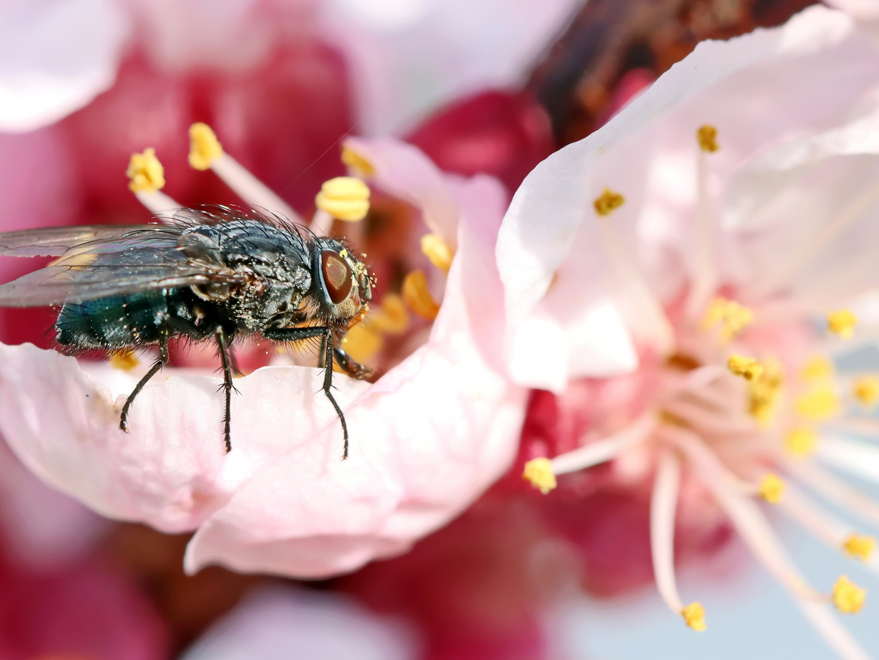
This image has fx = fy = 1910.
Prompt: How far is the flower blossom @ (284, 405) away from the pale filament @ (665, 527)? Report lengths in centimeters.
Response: Roughly 1.3 cm in a straight line.

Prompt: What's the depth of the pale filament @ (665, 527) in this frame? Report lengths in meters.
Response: Depth: 0.055 m.

